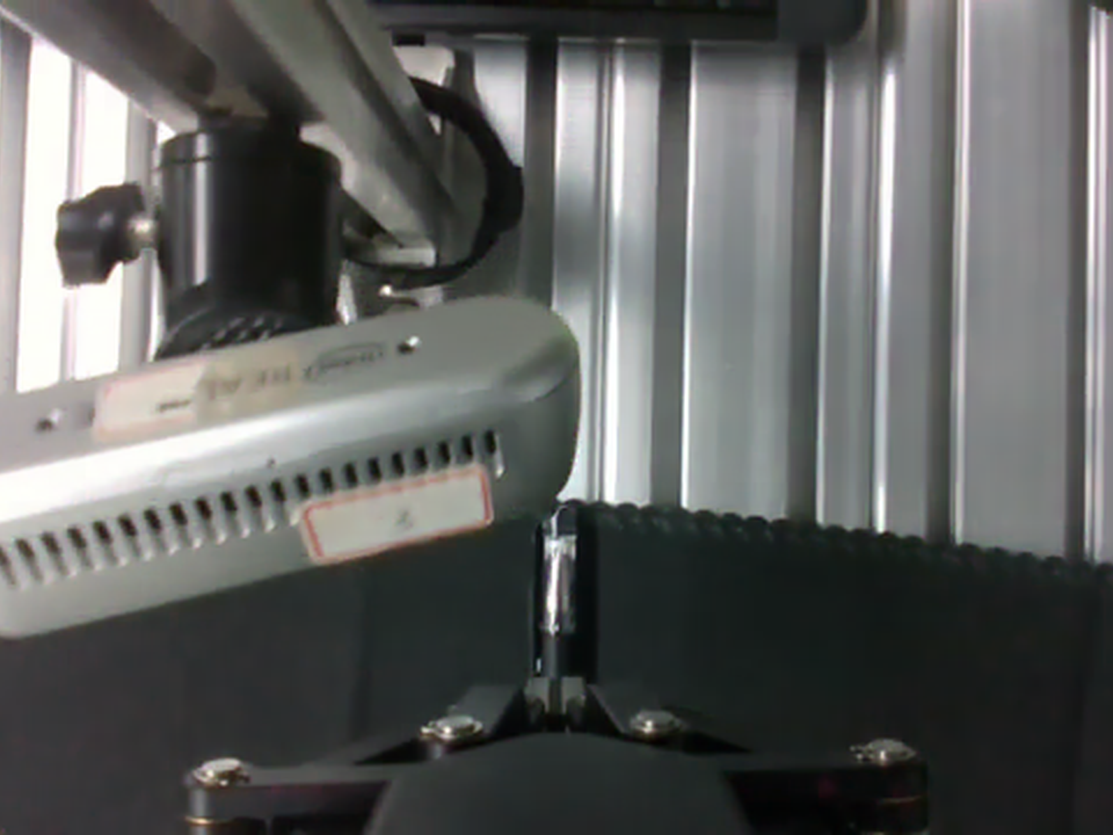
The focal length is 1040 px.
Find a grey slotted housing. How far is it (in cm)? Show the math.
Pixel: (244, 474)
Edge pixels: (217, 350), (271, 576)
Size in the image = sqrt((271 - 217)^2 + (576 - 350)^2) = 232 px
True size ≈ 3.0 cm
Distance from the camera = focal length * true size / size in the image = 1040 * 3.0 / 232 = 13.4 cm
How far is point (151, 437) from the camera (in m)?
0.125
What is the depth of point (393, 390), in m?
0.129
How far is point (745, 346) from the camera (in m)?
0.308
